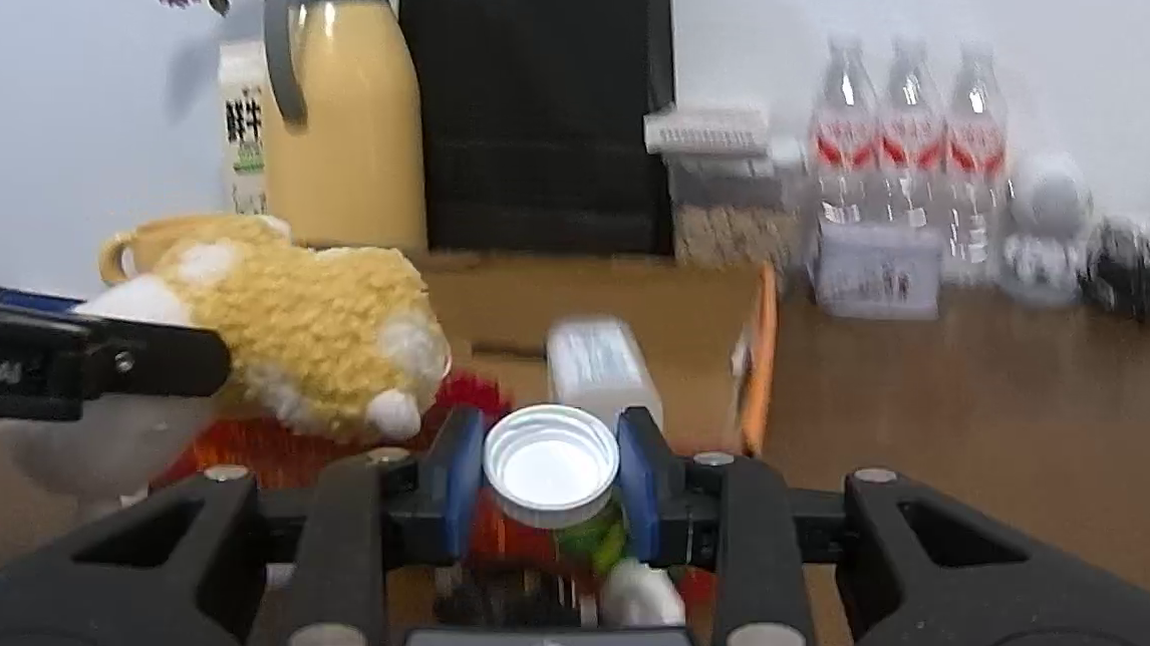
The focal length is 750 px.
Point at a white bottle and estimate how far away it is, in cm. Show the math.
Pixel: (600, 363)
Edge pixels: (547, 373), (648, 369)
Size in pixels = √((648 − 547)² + (373 − 369)²) = 101 px
Real size ≈ 4.3 cm
Depth = focal length × real size ÷ size in pixels = 750 × 4.3 ÷ 101 = 31.9 cm
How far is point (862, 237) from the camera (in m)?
0.559
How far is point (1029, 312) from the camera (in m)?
0.543
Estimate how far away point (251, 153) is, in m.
0.696
